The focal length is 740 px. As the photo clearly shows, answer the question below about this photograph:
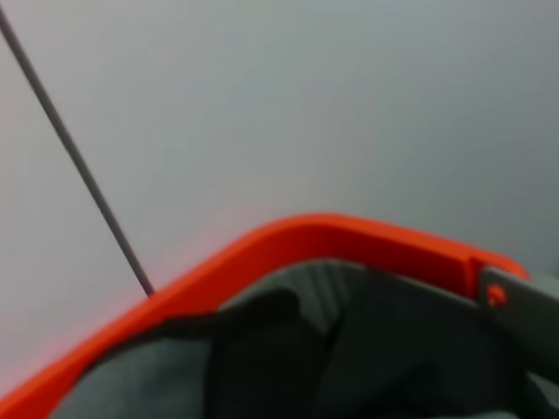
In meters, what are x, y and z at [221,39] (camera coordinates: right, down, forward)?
(-0.027, -0.081, 0.349)

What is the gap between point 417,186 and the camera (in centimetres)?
45.5

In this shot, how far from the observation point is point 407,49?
42.0 centimetres

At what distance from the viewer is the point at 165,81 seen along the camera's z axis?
1.110 feet

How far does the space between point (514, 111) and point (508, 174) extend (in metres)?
0.04

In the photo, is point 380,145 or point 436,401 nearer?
point 436,401

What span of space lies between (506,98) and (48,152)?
0.30 m

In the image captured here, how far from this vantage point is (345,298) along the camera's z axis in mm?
384

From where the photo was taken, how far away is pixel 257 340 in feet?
1.09

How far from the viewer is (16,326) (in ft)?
1.07

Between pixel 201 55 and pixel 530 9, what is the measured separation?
24.1 centimetres

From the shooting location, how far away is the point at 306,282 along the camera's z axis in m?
0.39

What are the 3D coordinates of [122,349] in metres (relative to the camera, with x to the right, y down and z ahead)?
(-0.064, 0.057, 0.306)

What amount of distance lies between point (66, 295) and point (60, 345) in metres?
0.02

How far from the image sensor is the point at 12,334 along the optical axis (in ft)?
1.07

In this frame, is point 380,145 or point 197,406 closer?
point 197,406

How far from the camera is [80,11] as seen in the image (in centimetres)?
30.7

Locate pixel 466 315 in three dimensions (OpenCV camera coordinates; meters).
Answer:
(0.076, 0.043, 0.301)

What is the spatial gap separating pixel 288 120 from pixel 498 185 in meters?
0.19

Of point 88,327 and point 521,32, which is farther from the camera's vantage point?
point 521,32

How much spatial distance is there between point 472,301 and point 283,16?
165 mm
